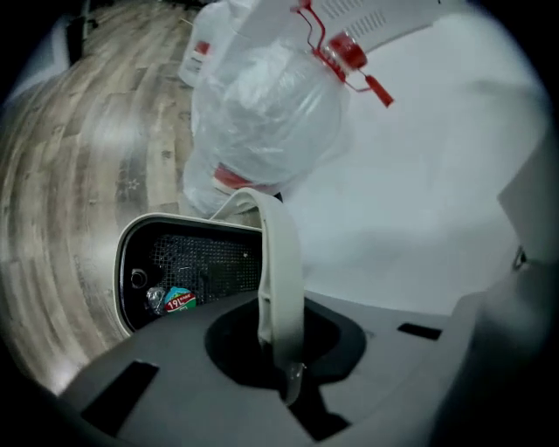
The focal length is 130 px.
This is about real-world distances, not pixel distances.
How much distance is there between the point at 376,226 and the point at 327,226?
14.4 centimetres

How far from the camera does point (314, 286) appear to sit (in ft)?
1.553

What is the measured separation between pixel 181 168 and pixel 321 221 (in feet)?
1.691

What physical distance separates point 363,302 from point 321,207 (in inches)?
13.16

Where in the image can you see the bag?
(262, 113)

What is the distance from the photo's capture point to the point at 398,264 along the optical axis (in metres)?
0.256

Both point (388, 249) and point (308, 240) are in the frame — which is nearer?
point (388, 249)

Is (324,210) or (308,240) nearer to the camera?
(324,210)

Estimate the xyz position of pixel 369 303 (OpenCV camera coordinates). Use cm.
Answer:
(28.1, 24.6, 32.2)

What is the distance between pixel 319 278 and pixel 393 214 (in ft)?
1.061

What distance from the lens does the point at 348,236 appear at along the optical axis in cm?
35.2

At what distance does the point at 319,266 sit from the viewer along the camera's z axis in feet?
1.457

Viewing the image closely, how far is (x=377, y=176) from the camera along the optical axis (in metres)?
0.264

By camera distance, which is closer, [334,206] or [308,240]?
[334,206]

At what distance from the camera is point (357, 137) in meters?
0.272

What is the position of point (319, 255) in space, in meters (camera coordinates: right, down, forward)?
(0.140, 0.109, 0.438)

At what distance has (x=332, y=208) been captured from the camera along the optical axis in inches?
14.72

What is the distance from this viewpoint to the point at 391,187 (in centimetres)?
24.6
